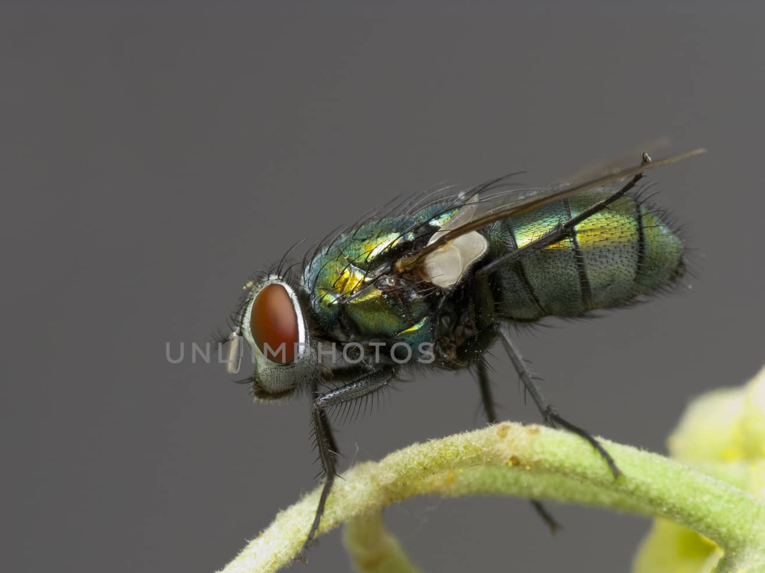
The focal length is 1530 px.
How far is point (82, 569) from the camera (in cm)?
3.9
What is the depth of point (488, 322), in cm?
3.0
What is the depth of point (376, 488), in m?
0.023
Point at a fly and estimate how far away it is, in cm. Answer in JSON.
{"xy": [451, 291], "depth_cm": 3.0}
